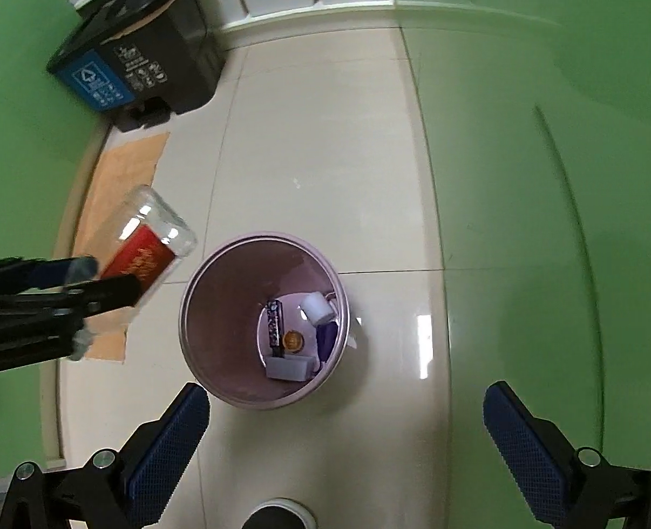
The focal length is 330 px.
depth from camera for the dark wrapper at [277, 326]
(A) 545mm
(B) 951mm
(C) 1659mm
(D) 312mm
A
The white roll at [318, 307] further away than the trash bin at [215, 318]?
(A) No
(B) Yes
B
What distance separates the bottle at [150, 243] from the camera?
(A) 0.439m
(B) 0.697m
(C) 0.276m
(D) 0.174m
D
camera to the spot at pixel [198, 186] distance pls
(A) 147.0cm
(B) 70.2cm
B
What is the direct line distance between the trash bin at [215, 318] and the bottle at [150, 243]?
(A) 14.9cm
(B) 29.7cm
B
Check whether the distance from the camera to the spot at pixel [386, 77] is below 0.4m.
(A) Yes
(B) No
B
